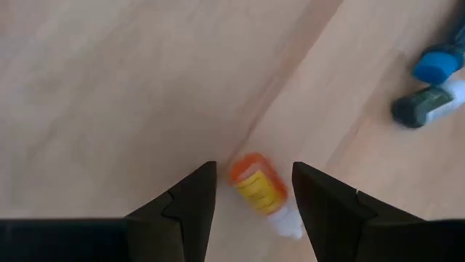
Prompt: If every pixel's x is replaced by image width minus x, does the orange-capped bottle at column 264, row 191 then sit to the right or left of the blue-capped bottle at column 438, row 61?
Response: right

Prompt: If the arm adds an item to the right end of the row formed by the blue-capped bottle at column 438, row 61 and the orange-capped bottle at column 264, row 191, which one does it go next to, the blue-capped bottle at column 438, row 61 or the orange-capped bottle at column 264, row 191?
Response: the blue-capped bottle

